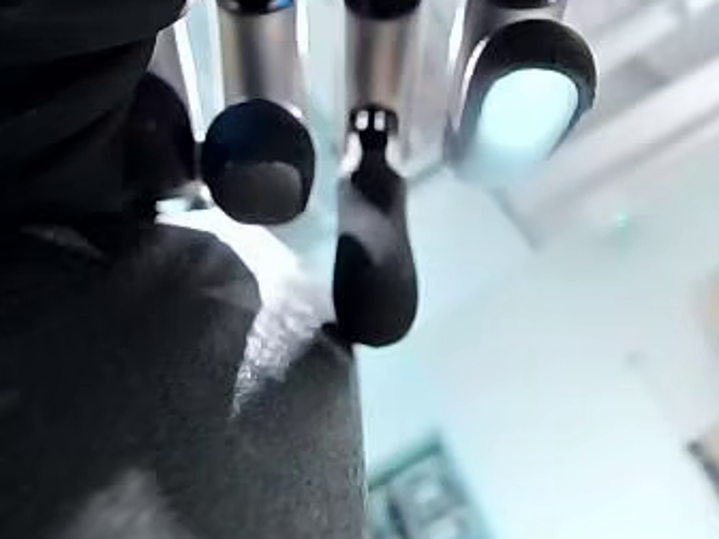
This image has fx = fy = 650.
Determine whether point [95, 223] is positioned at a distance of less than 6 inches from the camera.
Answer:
yes
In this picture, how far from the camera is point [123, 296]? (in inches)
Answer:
3.4 inches or so.
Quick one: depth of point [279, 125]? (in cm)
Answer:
11.3 centimeters or so.
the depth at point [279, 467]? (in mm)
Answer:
It's about 93 millimeters away.
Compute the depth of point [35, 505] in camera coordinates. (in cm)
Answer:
About 6.4 centimeters.
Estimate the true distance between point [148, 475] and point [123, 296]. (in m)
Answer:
About 0.025 meters, straight-line.
